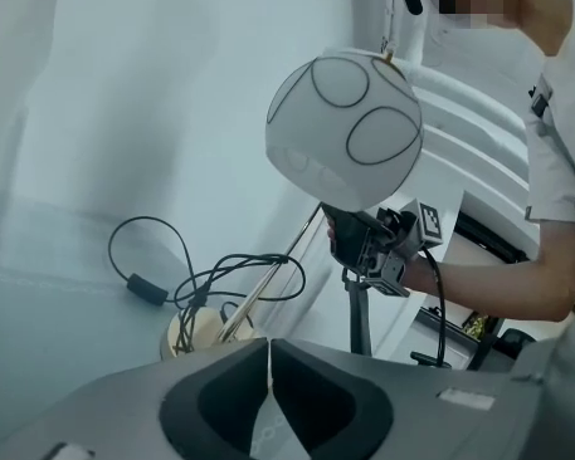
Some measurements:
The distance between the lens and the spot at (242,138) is 28.0 in.
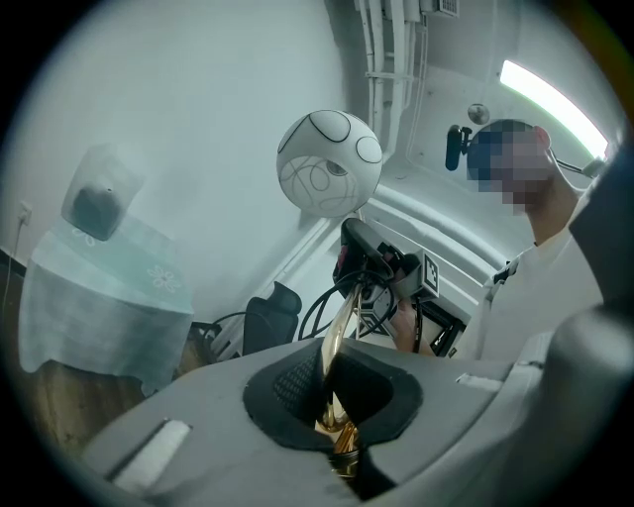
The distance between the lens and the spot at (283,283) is 52.2 in.
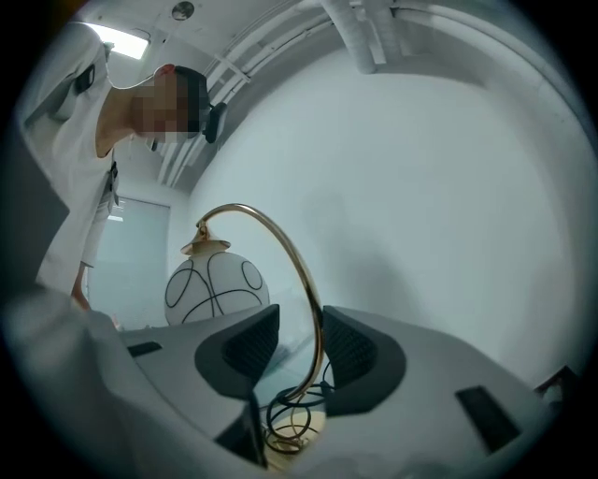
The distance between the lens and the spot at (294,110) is 33.2 in.
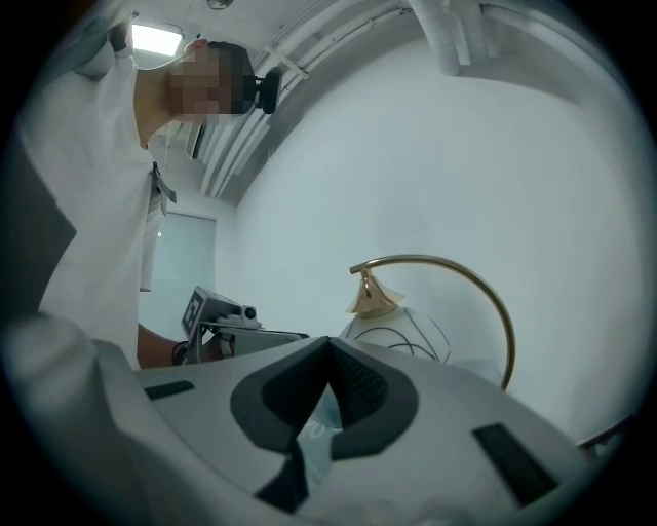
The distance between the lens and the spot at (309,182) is 41.1 in.
